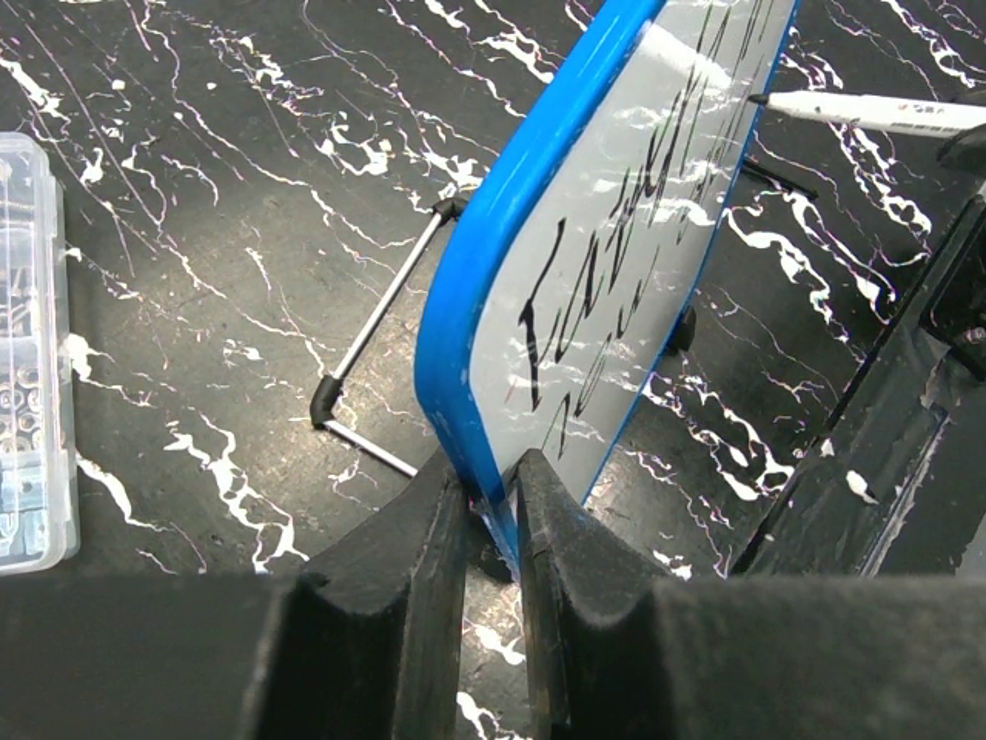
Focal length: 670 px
**Question:** Is a rightward sweep from the image centre the one that risks meeting the white marker at (869, 111)?
**Answer:** yes

**Question:** If this photo were rotated 180 degrees, which side would the white marker at (869, 111) be on, left or right?
**Answer:** left

